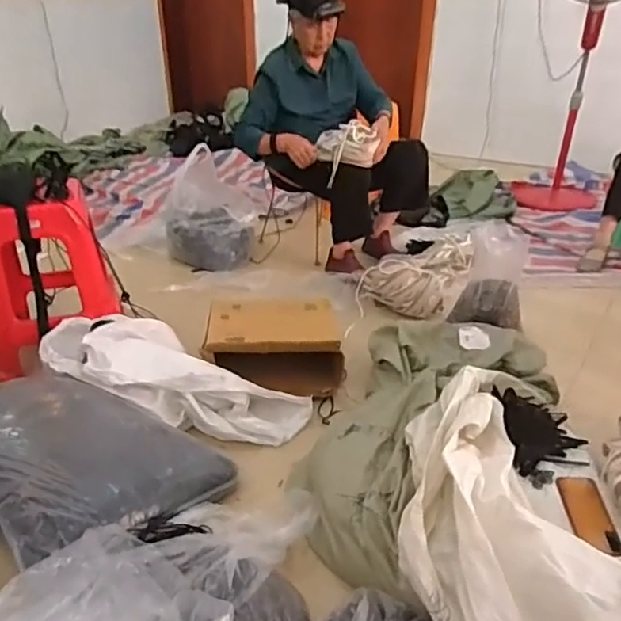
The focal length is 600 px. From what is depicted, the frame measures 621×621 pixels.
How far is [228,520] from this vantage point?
3.755ft

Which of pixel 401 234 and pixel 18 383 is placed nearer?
pixel 18 383

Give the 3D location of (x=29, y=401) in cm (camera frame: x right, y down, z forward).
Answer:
(-67.1, 22.0, 135.6)

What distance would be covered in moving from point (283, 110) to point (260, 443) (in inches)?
63.57

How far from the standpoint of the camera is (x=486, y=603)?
84.8 cm

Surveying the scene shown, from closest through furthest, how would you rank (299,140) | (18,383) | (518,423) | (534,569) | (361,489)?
(534,569) → (361,489) → (518,423) → (18,383) → (299,140)

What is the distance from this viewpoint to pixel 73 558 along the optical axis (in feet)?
3.077

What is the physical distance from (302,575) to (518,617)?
46.4cm

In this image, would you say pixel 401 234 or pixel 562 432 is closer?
pixel 562 432

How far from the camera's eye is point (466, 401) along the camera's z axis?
1134 mm

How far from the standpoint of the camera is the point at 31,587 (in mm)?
868

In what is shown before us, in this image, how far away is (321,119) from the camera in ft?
8.825

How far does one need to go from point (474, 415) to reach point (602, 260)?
170.6 centimetres

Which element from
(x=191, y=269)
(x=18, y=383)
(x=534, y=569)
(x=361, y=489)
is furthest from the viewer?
(x=191, y=269)

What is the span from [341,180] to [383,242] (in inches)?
17.13

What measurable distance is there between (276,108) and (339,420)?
5.423 feet

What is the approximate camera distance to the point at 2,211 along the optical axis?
167.4cm

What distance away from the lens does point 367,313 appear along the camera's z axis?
2211 mm

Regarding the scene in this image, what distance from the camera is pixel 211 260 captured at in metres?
2.546

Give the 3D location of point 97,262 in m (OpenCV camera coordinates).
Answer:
(-0.649, -0.130, 1.817)

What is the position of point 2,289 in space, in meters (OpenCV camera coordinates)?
(-0.907, -0.051, 1.728)

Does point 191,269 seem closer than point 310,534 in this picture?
No

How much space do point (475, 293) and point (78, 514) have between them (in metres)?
1.354
